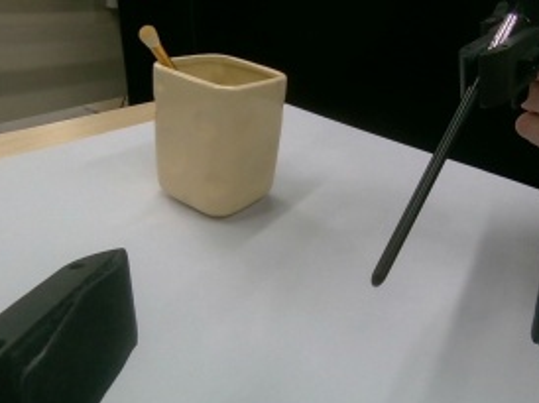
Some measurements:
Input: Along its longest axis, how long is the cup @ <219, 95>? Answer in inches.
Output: 5.5 inches.
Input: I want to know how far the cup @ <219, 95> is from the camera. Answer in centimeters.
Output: 29.2 centimeters.
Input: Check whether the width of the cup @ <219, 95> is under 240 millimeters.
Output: Yes.
